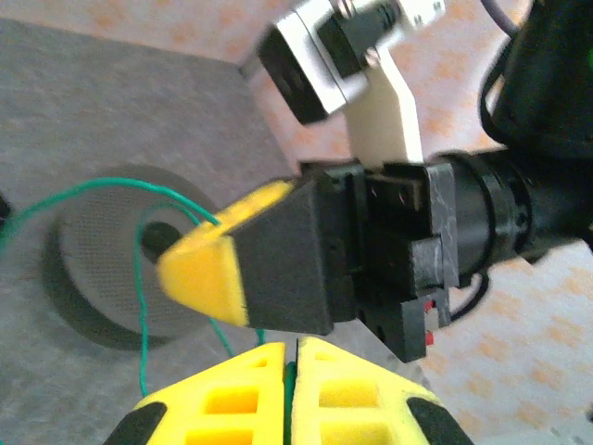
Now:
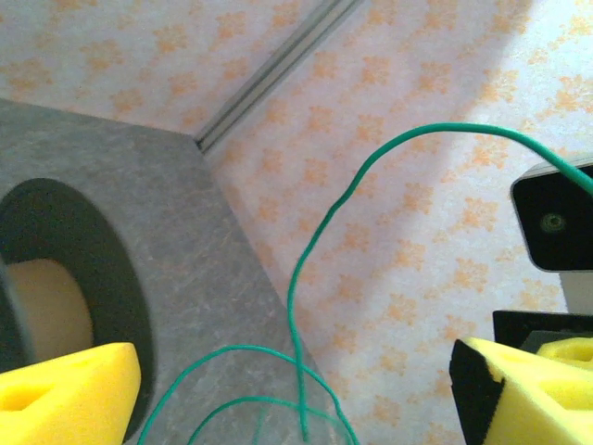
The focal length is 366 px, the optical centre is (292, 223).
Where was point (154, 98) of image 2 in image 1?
[204, 29]
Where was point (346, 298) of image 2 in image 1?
hidden
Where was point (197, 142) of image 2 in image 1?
[239, 69]
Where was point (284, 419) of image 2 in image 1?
hidden
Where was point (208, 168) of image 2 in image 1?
[250, 94]
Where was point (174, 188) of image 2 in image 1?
[225, 112]
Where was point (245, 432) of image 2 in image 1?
hidden
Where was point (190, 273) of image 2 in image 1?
[242, 184]
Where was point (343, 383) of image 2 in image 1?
hidden
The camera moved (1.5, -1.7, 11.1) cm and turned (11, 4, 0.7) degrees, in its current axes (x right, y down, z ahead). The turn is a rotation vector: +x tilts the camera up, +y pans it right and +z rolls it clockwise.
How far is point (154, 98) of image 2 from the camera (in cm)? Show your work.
Same point in image 1: (204, 29)
Lens distortion: small
Corrected for the turn = (204, 29) rotated by (-11, -4, -0.7) degrees = (183, 110)
Shift in x = 183 - 154 = 29 px
Pixels from centre = 183 - 292 = -109 px
Depth = (focal length · move right - pixels from centre · move ahead) / shift = (366 · 1.5 - (-109) · 11.1) / 29 = (549 - (-1209.9)) / 29 = 1758.9 / 29 = 60.7 cm
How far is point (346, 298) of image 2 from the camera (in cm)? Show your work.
Same point in image 1: hidden, so can't triangulate
Estimated depth ≈ 66.4 cm
